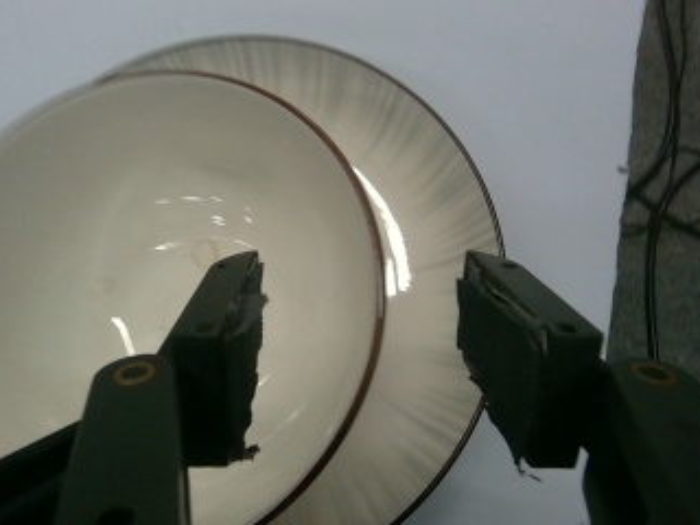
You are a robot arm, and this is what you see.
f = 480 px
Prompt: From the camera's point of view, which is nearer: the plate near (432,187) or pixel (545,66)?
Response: plate near (432,187)

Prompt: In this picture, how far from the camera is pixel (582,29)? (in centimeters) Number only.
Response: 20.3

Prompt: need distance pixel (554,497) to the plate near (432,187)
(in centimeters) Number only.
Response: 10.8

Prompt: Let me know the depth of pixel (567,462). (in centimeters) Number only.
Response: 7.6

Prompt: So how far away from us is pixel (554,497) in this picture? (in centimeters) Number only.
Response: 15.5

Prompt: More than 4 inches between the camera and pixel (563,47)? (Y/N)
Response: Y.

